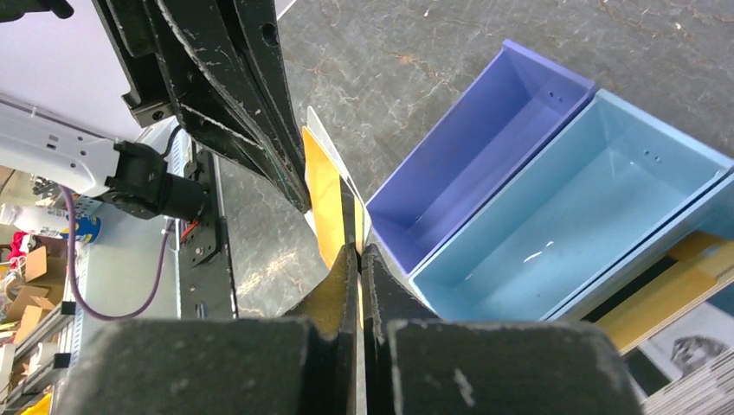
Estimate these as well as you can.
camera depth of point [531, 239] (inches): 11.2
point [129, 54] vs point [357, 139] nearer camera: point [129, 54]
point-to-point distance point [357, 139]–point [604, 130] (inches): 9.9
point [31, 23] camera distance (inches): 23.0
